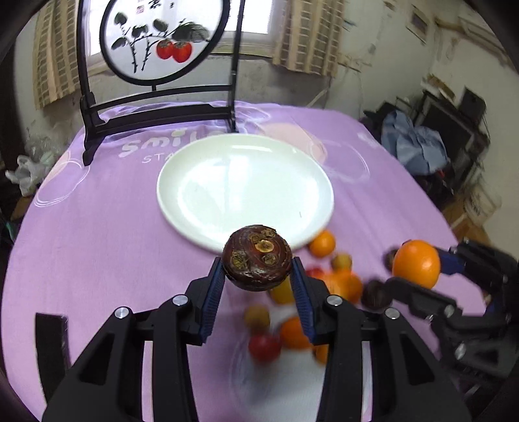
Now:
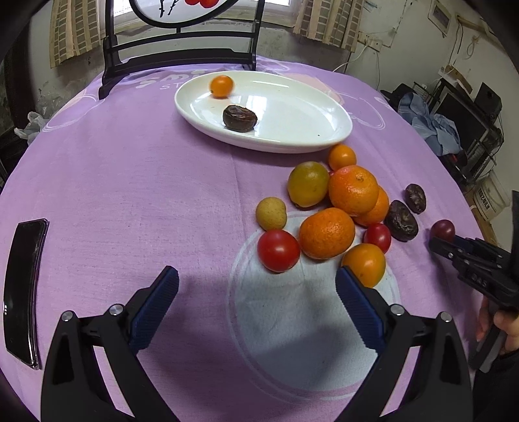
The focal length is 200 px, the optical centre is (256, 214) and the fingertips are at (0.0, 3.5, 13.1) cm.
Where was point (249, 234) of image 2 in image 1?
[240, 334]
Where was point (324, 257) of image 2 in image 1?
[302, 347]
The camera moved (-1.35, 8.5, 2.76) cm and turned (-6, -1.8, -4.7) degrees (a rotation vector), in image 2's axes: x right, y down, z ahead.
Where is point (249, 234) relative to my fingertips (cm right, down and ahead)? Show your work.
Same point in image 1: (240, 334)
Lens distortion: too large to triangulate
Depth ≈ 16.1 cm
Right of the camera = (x - centre x) × depth / focal length = (249 - 256) × 16.1 / 200 = -0.6 cm
Down from the camera = (y - centre y) × depth / focal length = (234 - 214) × 16.1 / 200 = 1.6 cm
Offset = (right, down, depth) - fingertips = (-0.6, 1.6, 16.1) - (0.0, 3.5, 13.1) = (-0.6, -1.9, 3.0) cm
Between the fingers? no
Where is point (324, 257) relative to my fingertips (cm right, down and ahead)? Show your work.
Same point in image 1: (302, 347)
Lens distortion: too large to triangulate
Depth ≈ 13.8 cm
Right of the camera ≈ 5.0 cm
Down from the camera ≈ 3.2 cm
Offset = (right, down, depth) - fingertips = (5.0, 3.2, 13.8) - (0.0, 3.5, 13.1) = (5.0, -0.3, 0.7) cm
Between the fingers? maybe
